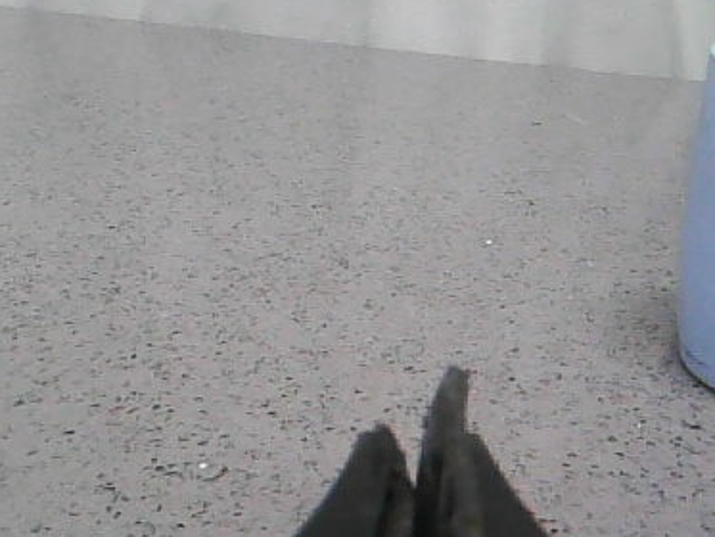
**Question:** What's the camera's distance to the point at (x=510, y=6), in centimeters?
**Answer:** 74.9 centimeters.

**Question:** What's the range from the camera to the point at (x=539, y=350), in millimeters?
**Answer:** 320 millimeters.

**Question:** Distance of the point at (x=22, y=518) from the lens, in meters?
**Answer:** 0.228 meters.

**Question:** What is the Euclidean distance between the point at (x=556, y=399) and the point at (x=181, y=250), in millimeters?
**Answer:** 163 millimeters.

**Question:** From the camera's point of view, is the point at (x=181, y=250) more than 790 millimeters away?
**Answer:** No.

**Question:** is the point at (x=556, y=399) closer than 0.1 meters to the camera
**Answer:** No.

